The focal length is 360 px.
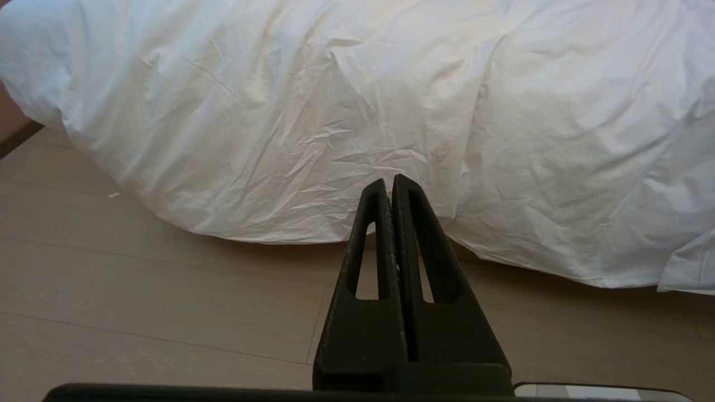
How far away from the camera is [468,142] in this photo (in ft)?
1.718

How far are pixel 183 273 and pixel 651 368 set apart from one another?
1.050 m

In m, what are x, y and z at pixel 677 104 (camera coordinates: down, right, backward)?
(-0.135, 0.415, -0.477)

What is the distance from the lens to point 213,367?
767 millimetres

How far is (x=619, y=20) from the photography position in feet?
1.716

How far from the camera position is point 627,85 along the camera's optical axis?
1.585 feet

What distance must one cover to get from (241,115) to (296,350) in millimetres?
501

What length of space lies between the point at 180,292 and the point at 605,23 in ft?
3.181

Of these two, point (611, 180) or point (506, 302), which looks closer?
point (611, 180)

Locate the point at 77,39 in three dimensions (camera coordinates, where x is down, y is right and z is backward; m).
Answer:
(-0.272, -0.454, -0.589)

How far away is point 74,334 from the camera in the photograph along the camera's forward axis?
812 millimetres

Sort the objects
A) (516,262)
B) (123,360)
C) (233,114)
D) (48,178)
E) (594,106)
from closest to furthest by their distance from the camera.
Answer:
1. (594,106)
2. (233,114)
3. (516,262)
4. (123,360)
5. (48,178)

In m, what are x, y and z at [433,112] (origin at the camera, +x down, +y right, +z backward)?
(-0.128, 0.100, -0.494)

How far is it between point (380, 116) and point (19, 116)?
1.415 meters

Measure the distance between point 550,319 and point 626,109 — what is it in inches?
19.84

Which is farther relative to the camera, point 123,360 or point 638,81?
point 123,360

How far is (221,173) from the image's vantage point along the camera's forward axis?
0.610 metres

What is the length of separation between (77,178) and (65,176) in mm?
45

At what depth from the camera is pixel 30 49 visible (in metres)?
0.617

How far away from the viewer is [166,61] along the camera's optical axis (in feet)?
1.849

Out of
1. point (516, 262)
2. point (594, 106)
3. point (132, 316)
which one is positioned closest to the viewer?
point (594, 106)

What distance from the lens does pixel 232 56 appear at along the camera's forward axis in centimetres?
55.0

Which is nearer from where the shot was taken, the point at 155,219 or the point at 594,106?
the point at 594,106
